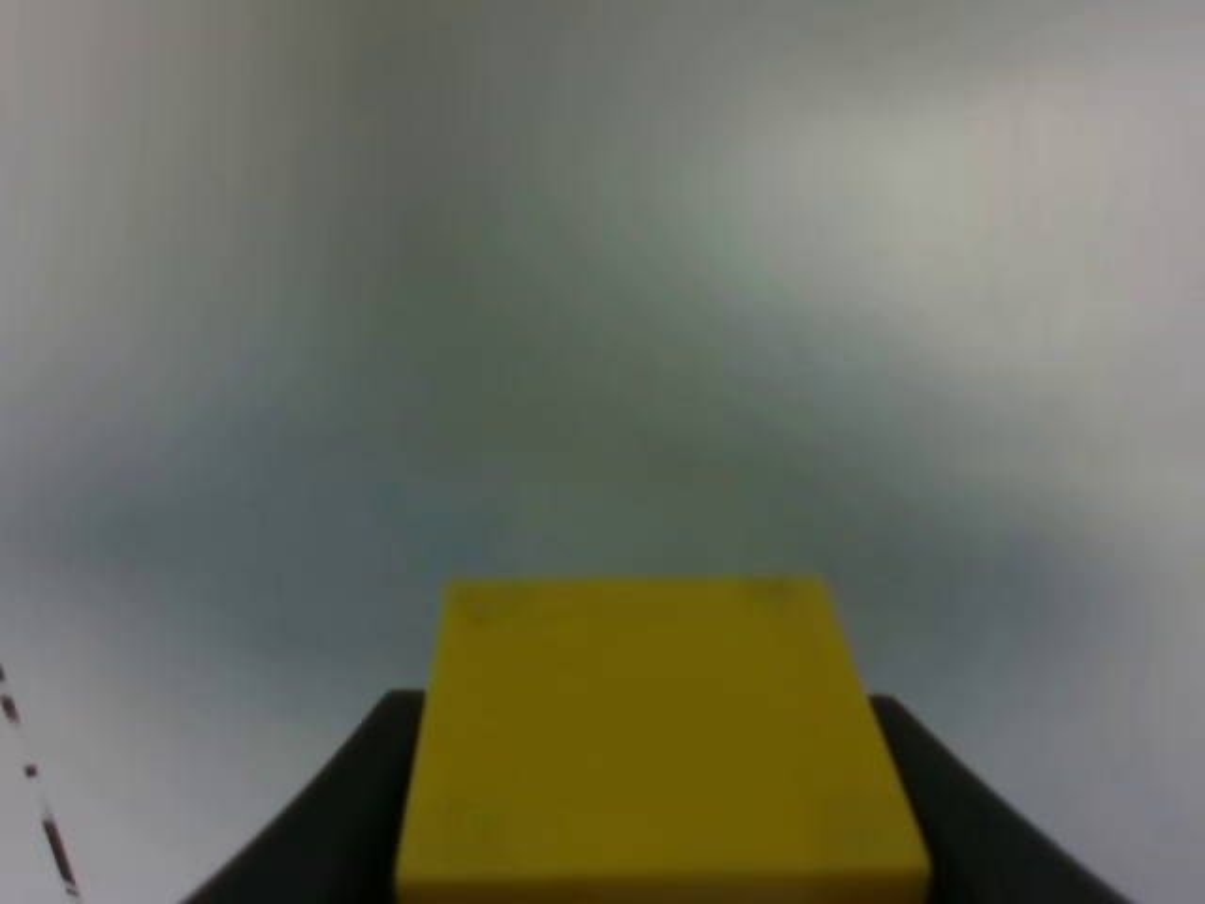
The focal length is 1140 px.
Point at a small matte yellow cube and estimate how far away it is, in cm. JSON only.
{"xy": [633, 739], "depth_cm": 10.0}
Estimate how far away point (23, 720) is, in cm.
16.9
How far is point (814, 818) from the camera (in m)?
0.09
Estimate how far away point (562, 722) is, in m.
0.10
